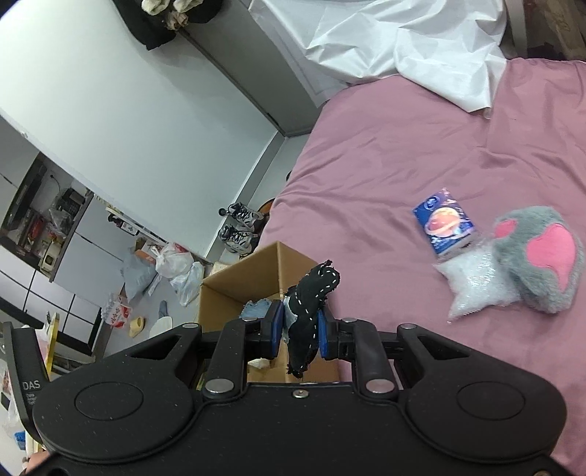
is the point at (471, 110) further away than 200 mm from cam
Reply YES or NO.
YES.

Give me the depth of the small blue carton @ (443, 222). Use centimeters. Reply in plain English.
The small blue carton @ (443, 222) has a depth from the camera of 26.7 cm.

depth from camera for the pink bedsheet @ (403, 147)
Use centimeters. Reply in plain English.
The distance from the camera to the pink bedsheet @ (403, 147) is 38.5 cm.

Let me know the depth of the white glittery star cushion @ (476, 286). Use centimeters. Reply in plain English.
The white glittery star cushion @ (476, 286) has a depth from the camera of 21.1 cm.

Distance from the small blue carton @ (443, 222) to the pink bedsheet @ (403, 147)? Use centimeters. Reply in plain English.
The actual distance between the pink bedsheet @ (403, 147) and the small blue carton @ (443, 222) is close to 17.2 cm.

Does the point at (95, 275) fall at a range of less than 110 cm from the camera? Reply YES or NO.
NO.

